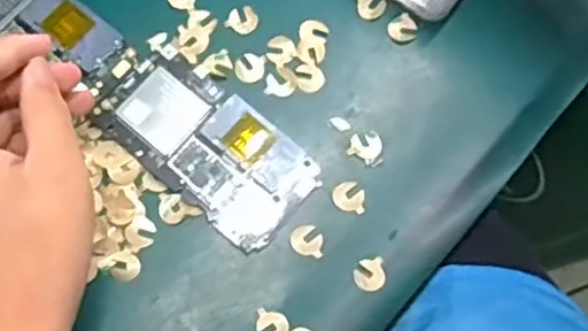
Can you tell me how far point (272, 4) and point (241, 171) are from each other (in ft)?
0.370

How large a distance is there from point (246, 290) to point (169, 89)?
4.95 inches

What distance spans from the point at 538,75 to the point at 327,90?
0.438ft

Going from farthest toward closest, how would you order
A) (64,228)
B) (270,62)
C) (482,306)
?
1. (482,306)
2. (270,62)
3. (64,228)

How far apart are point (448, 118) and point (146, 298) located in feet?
0.692

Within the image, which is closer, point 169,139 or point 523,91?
point 169,139

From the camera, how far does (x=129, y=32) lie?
432 millimetres

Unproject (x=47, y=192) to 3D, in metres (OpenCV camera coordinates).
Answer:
(-0.105, 0.011, 0.294)

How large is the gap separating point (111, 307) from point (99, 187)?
69 millimetres

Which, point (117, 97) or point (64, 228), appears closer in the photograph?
point (64, 228)

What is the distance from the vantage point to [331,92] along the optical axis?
44.3 cm

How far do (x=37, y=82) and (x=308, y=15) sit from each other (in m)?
0.189

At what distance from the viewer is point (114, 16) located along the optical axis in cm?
43.4

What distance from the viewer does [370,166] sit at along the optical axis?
42.9 cm

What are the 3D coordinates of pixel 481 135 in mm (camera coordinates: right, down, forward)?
(111, -17, 449)

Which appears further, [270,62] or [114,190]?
[270,62]

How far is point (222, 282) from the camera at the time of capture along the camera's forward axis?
0.396 metres

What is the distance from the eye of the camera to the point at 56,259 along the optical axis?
294 mm

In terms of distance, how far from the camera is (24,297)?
0.936ft

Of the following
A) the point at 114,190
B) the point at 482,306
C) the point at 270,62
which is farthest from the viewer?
the point at 482,306

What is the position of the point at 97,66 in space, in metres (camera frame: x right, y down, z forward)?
(-0.118, -0.059, 0.421)

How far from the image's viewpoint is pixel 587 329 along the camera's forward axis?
0.575 m

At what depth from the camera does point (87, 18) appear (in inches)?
16.81
